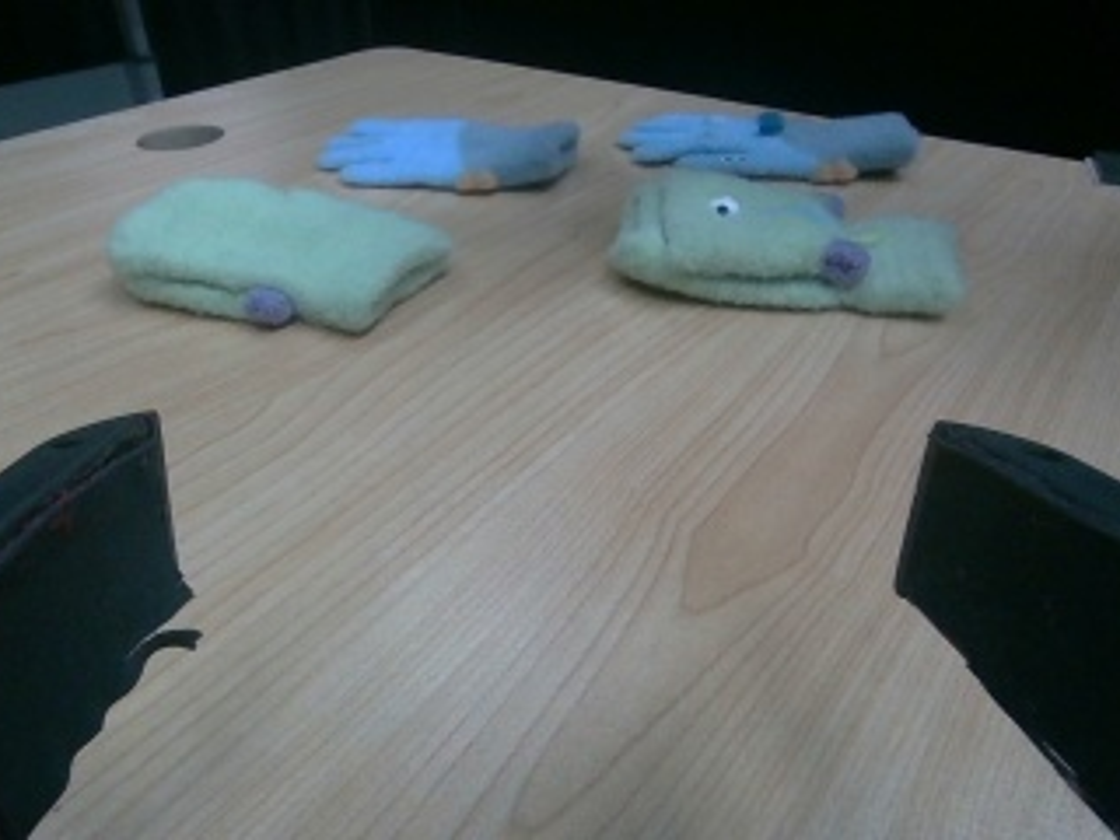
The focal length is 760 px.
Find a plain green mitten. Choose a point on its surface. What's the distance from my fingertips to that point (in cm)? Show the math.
Where the fingertips would meet: pixel (530, 471), depth ≈ 11.4 cm
Plain green mitten: pixel (250, 253), depth ≈ 26.2 cm
Forward = object depth − fingertip depth = 26.2 − 11.4 = 14.8 cm
Right of the fingertips ≈ -8.4 cm
Down from the fingertips ≈ -6.5 cm
Total distance = √(forward² + right² + down²) = √(14.8² + (-8.4)² + (-6.5)²) = 18.2 cm
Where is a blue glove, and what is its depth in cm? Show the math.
Pixel: (446, 152)
Edges: (320, 155), (575, 155)
Span in pixels = 575 − 320 = 255 px
Actual span ≈ 12.9 cm
Distance = focal length × actual span / span in pixels = 760 × 12.9 / 255 = 38.4 cm
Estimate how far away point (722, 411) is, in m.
0.215
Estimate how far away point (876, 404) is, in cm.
21.7
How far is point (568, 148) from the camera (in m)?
0.365
